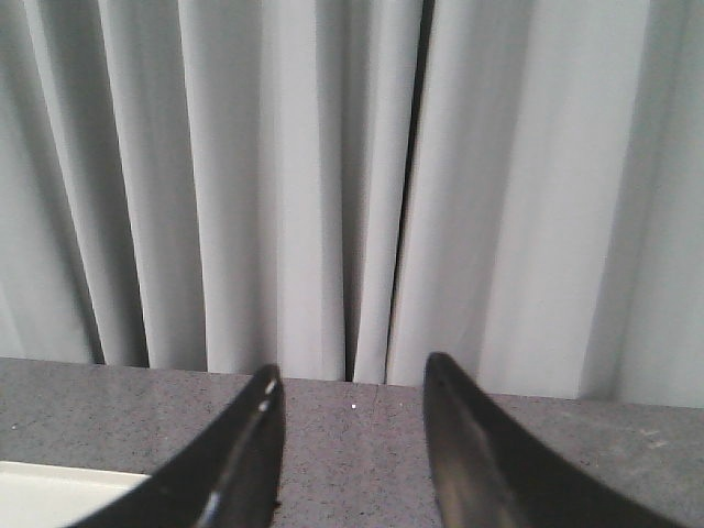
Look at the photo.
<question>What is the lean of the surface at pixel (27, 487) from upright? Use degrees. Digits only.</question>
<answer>88</answer>
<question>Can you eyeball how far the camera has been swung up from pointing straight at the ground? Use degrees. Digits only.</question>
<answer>69</answer>
